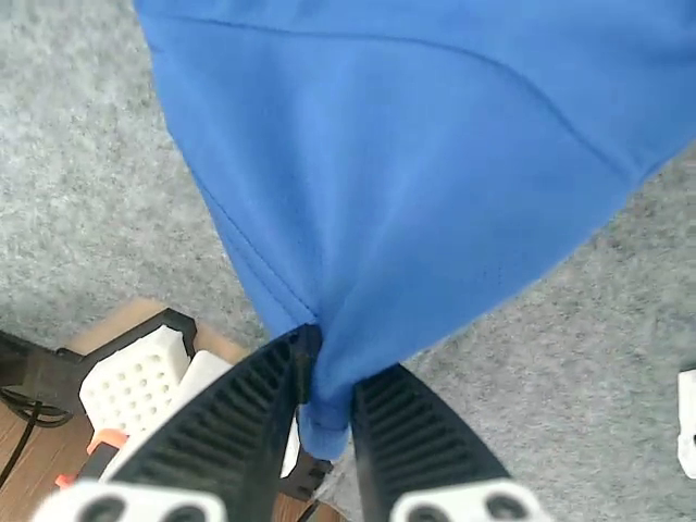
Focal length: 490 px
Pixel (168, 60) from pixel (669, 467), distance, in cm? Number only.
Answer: 29.8
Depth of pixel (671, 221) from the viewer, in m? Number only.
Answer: 0.189
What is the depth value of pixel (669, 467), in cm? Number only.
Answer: 25.5
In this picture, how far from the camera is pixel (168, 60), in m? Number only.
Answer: 0.157
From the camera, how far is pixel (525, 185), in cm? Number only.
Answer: 15.8
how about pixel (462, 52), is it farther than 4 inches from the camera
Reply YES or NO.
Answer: YES.
